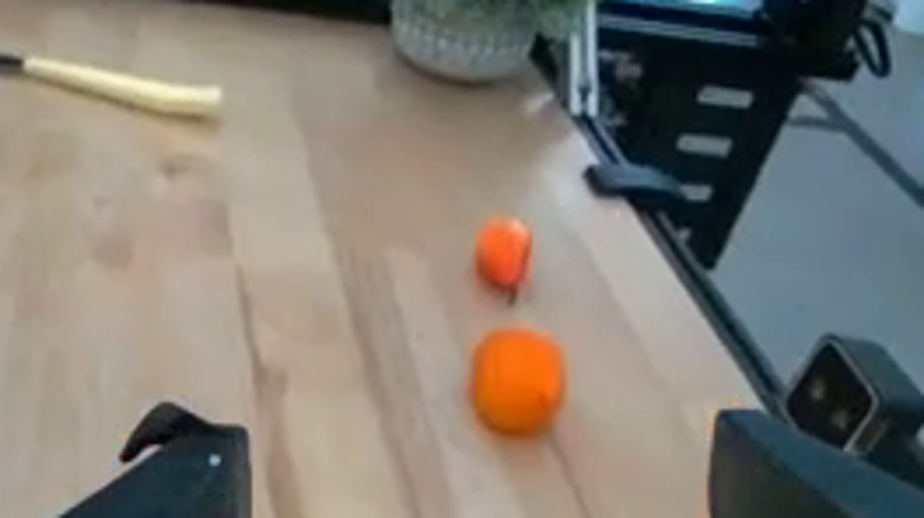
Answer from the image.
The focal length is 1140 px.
the orange fruit seen at (516, 358) - width ... 35 mm
